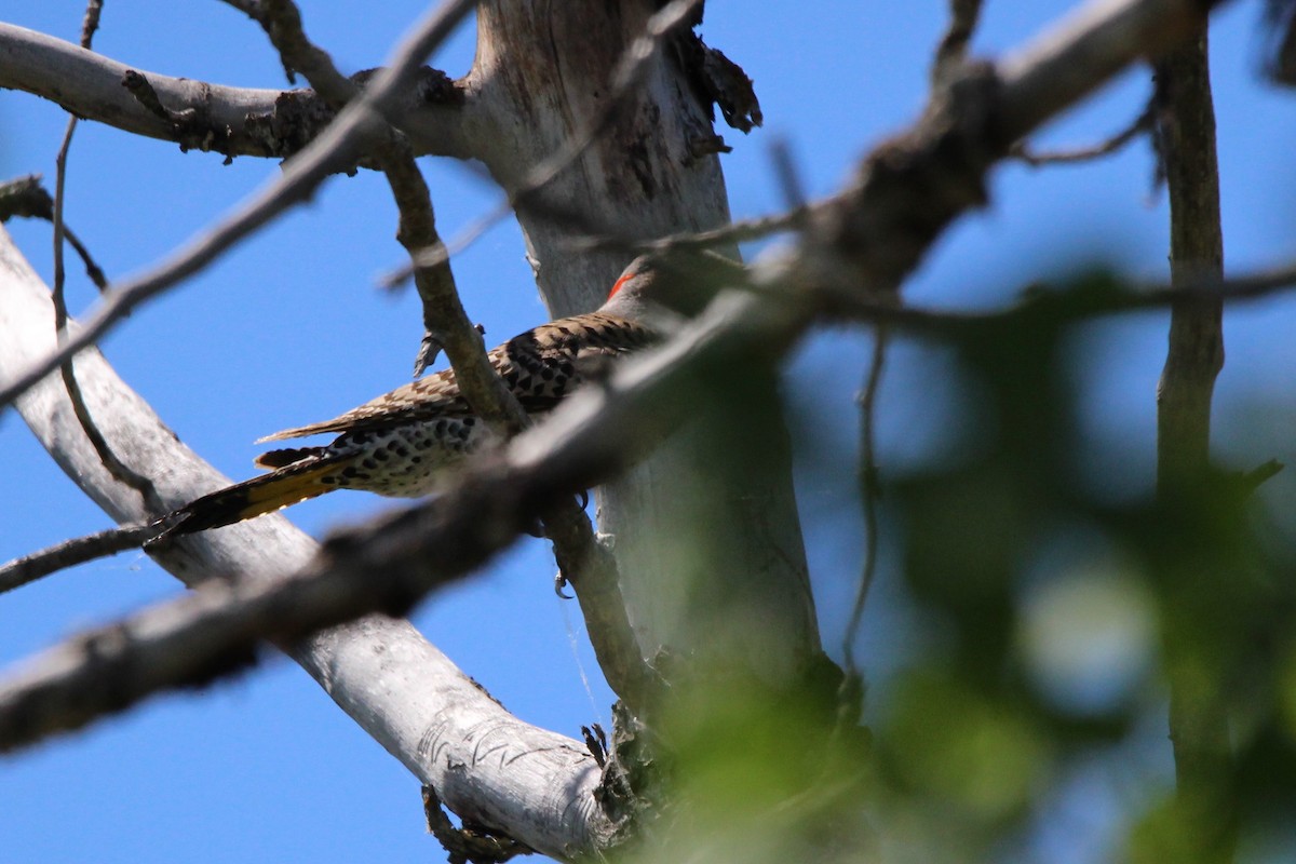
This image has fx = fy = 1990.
Question: How far does the camera sit from the bird located at (440, 413)? Use centimetres. Tell me briefly.
Answer: Approximately 89.1 centimeters.

Question: Work out how far the point at (998, 620) is from the camera's viewpoint. Use centimetres. Tell me briefly.
Answer: It's 37.5 centimeters away.

Question: Let me know the depth of the point at (739, 565). Use centimetres. Tell me briefly.
Answer: It's about 40.6 centimeters away.

